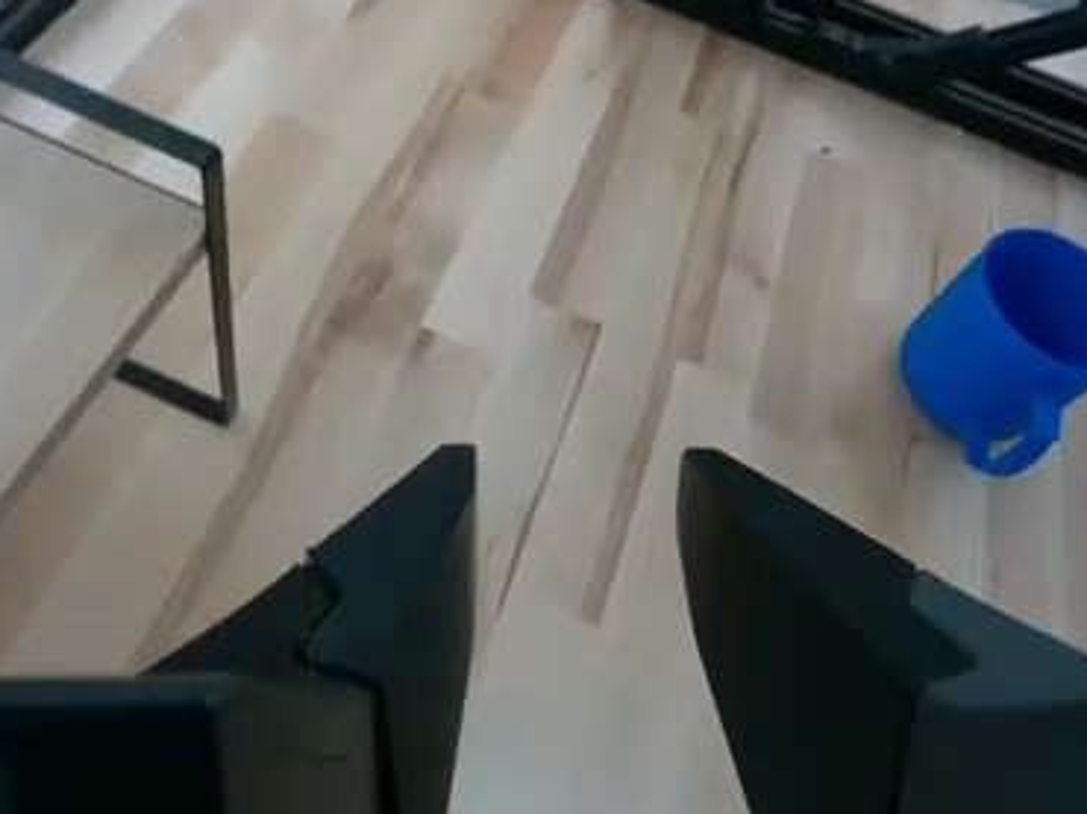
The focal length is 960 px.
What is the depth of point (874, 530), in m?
0.478
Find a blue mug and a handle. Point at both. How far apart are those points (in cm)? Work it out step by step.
Blue mug: at (973, 374), depth ≈ 48.0 cm
Handle: at (1006, 462), depth ≈ 46.7 cm
Offset across the image ≈ 4.4 cm
Depth offset = 48.0 − 46.7 = 1.3 cm
Straight-line distance = √(offset across the image² + depth offset²) = √(4.4² + 1.3²) = 4.6 cm
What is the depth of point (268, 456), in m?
0.437
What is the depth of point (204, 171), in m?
0.298
